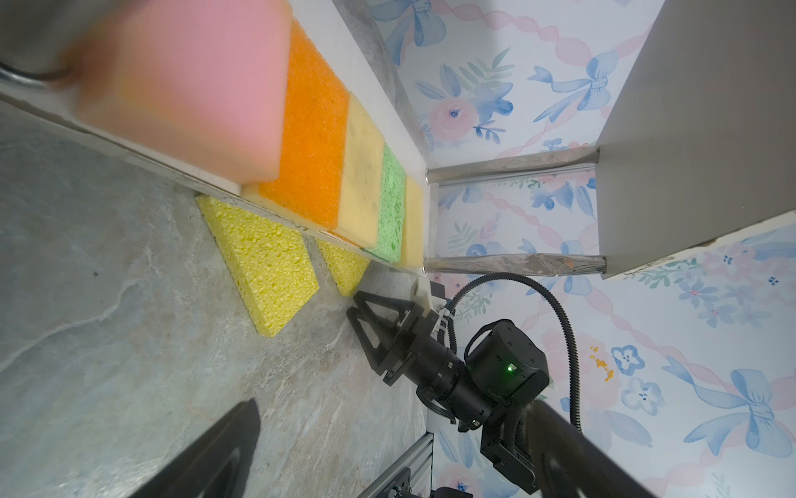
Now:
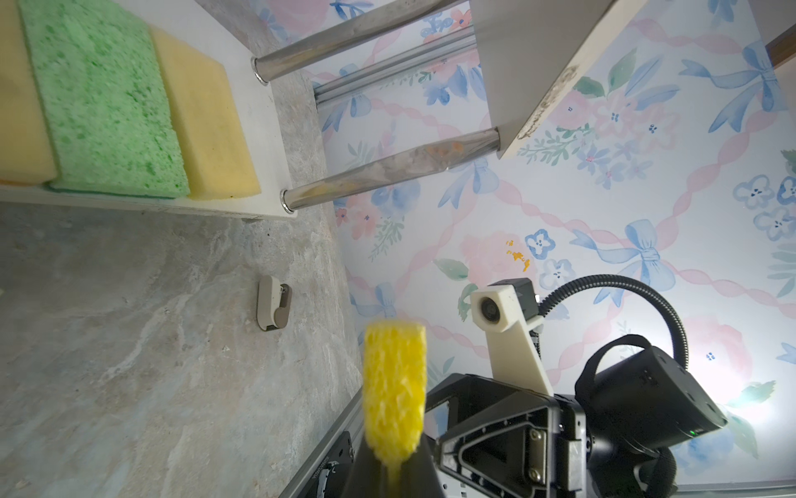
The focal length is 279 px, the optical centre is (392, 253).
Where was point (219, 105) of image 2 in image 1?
[416, 206]
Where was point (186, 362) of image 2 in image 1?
[350, 357]
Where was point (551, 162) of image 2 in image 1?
[649, 285]
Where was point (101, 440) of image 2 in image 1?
[317, 386]
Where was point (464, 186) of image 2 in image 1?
[555, 283]
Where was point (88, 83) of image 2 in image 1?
[386, 202]
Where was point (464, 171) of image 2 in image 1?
hidden
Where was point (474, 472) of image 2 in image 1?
moved
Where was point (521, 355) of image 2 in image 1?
moved
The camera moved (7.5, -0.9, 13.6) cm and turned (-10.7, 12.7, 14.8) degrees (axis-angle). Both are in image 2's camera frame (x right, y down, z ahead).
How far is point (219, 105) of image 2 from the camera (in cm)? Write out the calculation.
In image 1: (416, 206)
Lens distortion: small, but non-square pixels can throw off triangulation
Depth by eye ≈ 24.9 cm
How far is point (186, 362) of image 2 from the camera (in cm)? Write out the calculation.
In image 1: (350, 357)
Lens distortion: small
With the camera's turn undone = (350, 357) rotated by (10.7, -12.7, -14.8) degrees = (310, 320)
Disparity in x = 310 − 186 = 124 px
Pixels from centre = 310 − 392 = -82 px
Depth = (focal length × move right − pixels from centre × move ahead) / disparity = (279 × 7.5 − (-82) × 13.6) / 124 = (2092.5 − (-1115.2)) / 124 = 3207.7 / 124 = 25.9 cm
